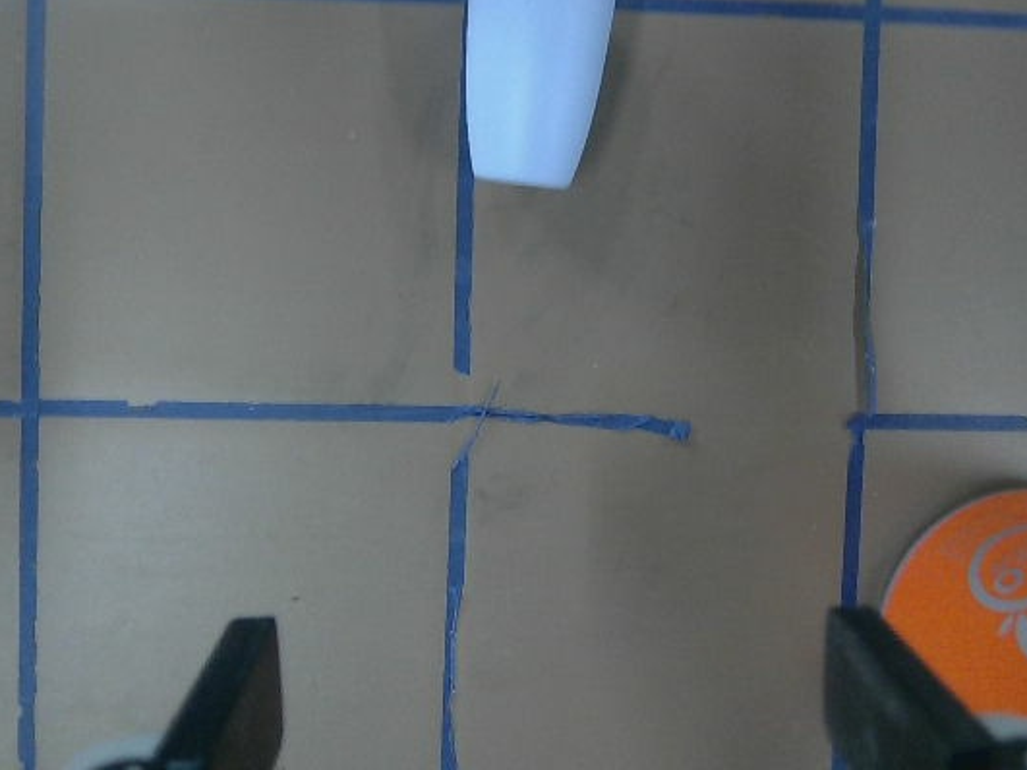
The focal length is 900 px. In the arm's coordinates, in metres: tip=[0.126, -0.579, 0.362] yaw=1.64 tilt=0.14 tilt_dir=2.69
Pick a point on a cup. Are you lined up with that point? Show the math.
Cup: pixel (538, 14)
Spot straight below the gripper: (464, 421)
Error right in the image ≈ 0.037 m
Error up in the image ≈ 0.207 m
Image right, in the arm's axes = (cos(yaw), sin(yaw)) = (cos(1.64), sin(1.64)) = (-0.069, 0.998)
Image up, in the arm's axes = (-sin(yaw), cos(yaw)) = (-0.998, -0.069)
Move = error right · image right + error up · image up = 0.037 · (-0.069, 0.998) + 0.207 · (-0.998, -0.069) = (-0.209, 0.023) m
New position = tip + move = (0.126, -0.579) + (-0.209, 0.023) = (-0.083, -0.556) m
Length of the move = √((-0.209)² + 0.023²) = 0.210 m
Lined up (within 0.02 m)? 0.210 ≥ 0.02, so no
